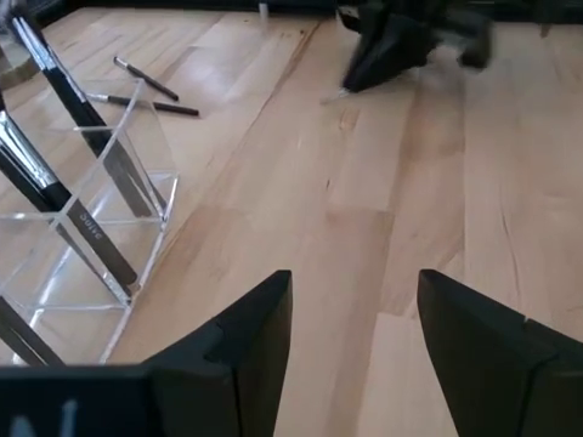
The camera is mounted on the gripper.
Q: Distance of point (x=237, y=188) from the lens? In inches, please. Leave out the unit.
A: 11.7
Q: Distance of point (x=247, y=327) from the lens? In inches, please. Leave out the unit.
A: 2.9
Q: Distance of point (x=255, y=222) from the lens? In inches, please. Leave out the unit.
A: 10.7
